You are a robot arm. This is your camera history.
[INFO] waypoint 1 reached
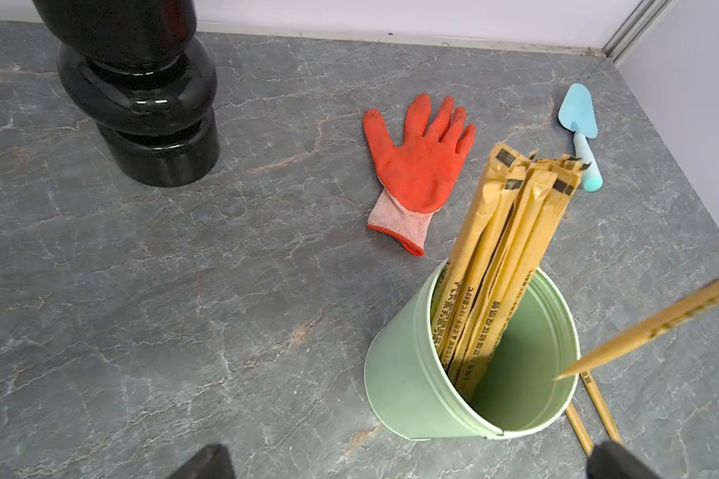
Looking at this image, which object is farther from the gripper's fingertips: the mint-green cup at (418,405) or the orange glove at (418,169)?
orange glove

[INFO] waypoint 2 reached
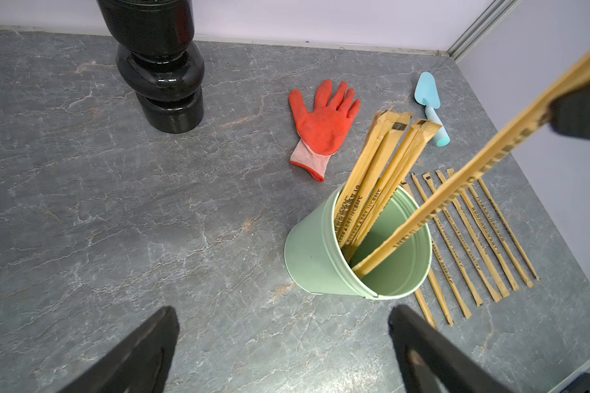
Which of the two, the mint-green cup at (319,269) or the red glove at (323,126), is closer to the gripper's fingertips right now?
mint-green cup

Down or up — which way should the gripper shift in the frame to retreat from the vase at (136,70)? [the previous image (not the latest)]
down

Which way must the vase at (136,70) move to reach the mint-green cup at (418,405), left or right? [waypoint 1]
right

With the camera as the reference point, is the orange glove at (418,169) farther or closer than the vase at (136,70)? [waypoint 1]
farther

